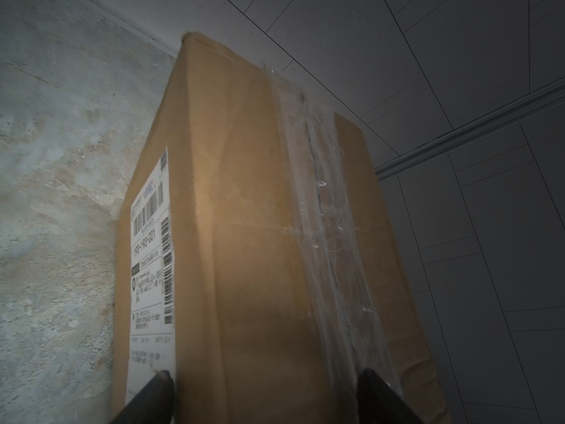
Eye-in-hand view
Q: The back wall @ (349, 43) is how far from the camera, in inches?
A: 15.9in
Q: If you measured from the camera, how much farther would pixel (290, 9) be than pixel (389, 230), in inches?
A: 7.1in
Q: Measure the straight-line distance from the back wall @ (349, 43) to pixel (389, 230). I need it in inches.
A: 13.4in
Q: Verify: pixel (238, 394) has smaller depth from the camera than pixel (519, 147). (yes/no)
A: yes
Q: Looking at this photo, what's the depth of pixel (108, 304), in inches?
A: 7.3in
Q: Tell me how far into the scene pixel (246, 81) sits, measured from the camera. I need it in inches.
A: 5.0in
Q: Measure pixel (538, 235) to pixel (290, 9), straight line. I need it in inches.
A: 24.6in
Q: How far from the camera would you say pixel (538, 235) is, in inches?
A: 22.5in
